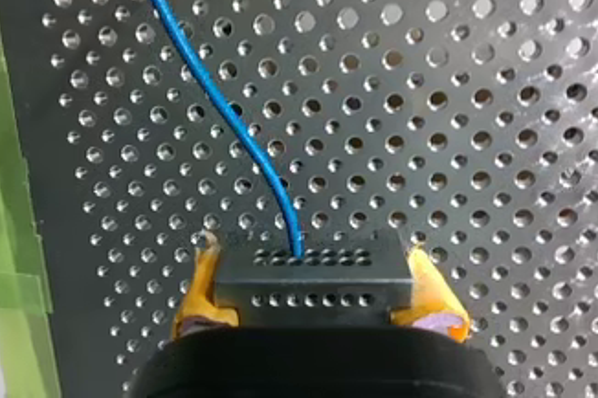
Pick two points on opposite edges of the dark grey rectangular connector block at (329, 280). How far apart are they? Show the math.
True size ≈ 4.3 cm
Endpoints: (214, 286), (410, 276)
Size in pixels = sqrt((410 - 214)^2 + (286 - 276)^2) = 196 px
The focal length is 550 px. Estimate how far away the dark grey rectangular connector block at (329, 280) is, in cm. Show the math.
Distance = focal length * true size / size in pixels = 550 * 4.3 / 196 = 12.1 cm
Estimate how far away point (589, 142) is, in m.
0.256
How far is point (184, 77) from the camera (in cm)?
27.8
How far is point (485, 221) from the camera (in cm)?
27.9
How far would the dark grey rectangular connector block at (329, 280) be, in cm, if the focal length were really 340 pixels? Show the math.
Distance = focal length * true size / size in pixels = 340 * 4.3 / 196 = 7.5 cm
